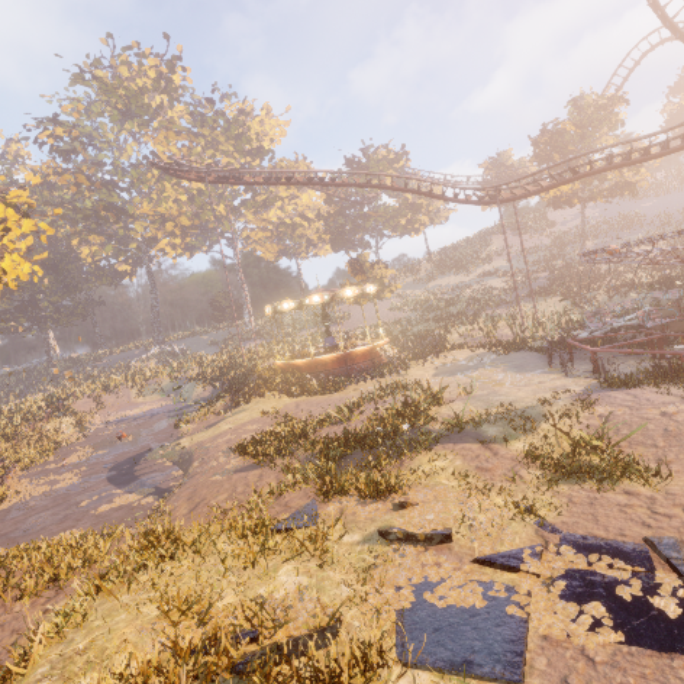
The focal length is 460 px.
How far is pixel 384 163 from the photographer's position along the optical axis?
5903cm

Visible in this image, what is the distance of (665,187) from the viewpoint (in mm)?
64518

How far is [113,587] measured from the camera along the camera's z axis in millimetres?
7325

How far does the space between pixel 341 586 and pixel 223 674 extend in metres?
2.00

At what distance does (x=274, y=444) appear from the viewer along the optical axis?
1482cm

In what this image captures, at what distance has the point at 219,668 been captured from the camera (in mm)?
5345

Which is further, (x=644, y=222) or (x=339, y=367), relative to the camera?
(x=644, y=222)

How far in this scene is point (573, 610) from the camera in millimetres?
5733

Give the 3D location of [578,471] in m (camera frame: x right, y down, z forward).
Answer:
(4.66, 2.52, 9.48)

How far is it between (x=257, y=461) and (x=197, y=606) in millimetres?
7031

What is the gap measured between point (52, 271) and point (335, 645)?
59.1 m

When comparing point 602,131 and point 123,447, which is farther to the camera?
point 602,131

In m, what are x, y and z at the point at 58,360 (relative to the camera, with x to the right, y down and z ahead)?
(-44.70, 2.66, 72.04)

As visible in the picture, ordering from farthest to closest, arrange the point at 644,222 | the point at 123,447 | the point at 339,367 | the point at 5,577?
the point at 644,222 > the point at 339,367 > the point at 123,447 > the point at 5,577

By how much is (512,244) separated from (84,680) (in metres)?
67.4

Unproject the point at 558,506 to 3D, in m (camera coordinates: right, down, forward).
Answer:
(3.74, 2.81, 8.35)

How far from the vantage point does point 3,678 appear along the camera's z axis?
5.83 m

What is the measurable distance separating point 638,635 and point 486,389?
12.2 meters

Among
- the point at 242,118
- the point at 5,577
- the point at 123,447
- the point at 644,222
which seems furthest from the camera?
the point at 242,118

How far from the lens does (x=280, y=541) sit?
8276mm

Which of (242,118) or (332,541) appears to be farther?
(242,118)

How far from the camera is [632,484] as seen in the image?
8.51 meters

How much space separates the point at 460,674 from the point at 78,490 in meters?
15.4
